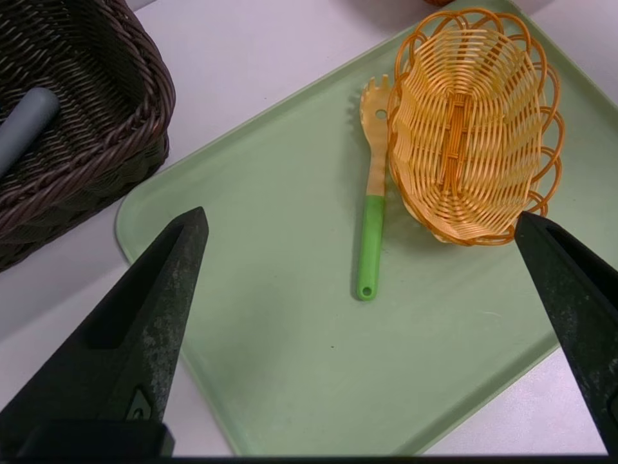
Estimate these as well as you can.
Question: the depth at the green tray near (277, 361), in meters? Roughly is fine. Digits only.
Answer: 0.29

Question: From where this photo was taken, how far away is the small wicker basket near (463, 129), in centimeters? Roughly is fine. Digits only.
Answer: 31

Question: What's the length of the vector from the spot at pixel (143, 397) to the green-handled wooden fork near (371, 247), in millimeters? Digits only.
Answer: 233

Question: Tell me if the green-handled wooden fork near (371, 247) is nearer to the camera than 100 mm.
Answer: No

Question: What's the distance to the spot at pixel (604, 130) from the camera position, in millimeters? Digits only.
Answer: 325

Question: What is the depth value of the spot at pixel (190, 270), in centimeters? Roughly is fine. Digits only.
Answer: 11

